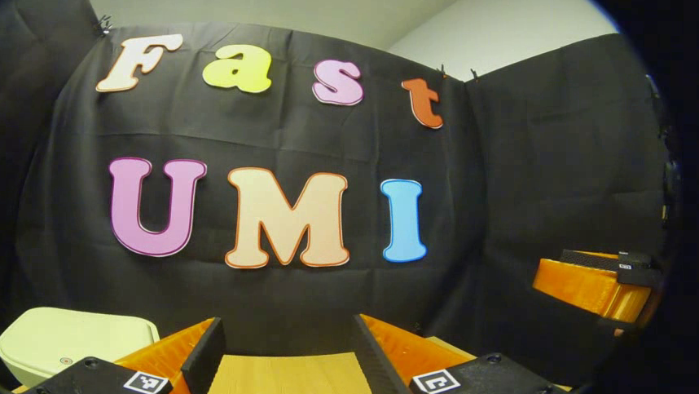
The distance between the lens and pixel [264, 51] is 75 cm.
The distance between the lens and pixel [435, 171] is 90 cm.
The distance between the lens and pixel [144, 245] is 52 cm.
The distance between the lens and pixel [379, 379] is 8 cm.
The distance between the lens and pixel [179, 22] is 66 cm.
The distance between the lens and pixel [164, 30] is 60 cm.
